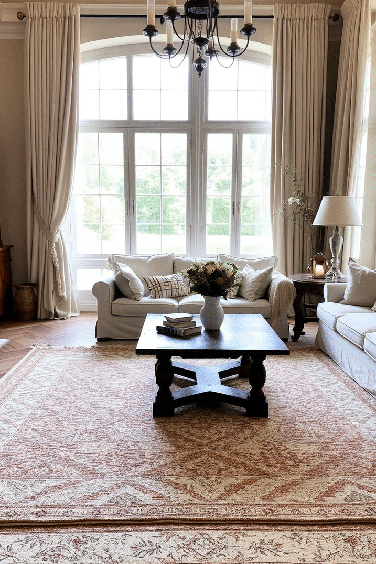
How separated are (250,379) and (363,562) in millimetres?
1546

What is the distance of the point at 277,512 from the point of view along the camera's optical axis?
7.27ft

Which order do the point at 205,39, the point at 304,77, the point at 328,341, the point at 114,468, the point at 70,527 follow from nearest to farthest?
the point at 70,527 < the point at 114,468 < the point at 205,39 < the point at 328,341 < the point at 304,77

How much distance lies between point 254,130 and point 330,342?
3.18m

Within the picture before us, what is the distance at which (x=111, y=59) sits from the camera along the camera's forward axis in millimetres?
6554

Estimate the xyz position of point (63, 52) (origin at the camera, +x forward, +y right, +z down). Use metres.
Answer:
(6.03, -1.45, -2.67)

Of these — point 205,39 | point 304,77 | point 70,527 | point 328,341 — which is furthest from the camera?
point 304,77

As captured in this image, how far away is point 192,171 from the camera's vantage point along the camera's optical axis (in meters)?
6.57

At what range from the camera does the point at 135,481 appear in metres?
2.47

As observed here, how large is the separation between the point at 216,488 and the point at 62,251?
14.6 ft

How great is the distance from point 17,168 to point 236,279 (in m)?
3.85

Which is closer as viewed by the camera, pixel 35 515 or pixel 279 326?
pixel 35 515

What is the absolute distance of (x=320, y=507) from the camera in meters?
2.26

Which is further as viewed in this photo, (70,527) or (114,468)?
(114,468)

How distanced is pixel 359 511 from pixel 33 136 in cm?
543

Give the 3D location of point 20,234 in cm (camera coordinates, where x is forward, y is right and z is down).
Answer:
(657, -215, -60)

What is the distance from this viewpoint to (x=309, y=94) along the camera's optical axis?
6.08 meters

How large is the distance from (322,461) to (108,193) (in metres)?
4.82

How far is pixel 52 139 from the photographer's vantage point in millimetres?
6122

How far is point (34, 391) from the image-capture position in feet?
12.3

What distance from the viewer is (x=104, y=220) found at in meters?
6.70

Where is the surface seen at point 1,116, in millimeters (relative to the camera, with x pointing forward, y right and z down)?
(6387, -2308, -2049)

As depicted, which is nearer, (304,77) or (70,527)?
(70,527)
